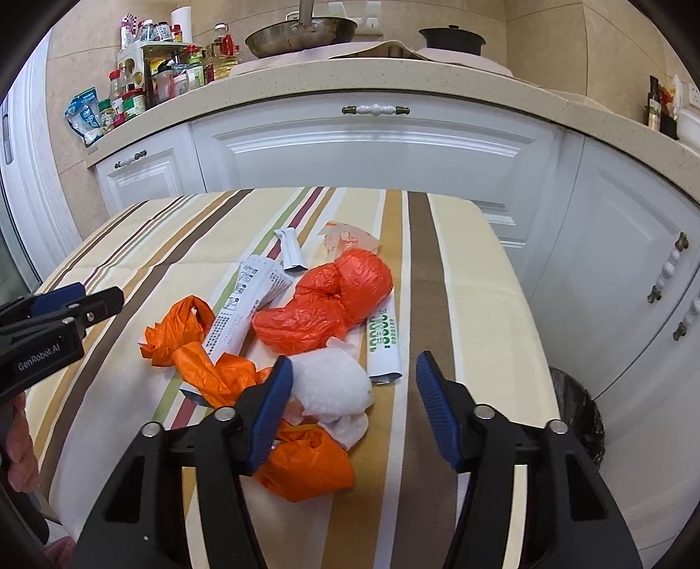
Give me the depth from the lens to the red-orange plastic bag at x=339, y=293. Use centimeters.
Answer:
17.0 centimetres
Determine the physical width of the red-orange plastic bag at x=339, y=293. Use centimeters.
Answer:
4.5 centimetres
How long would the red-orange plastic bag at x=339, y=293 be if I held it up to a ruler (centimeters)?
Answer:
8.8 centimetres
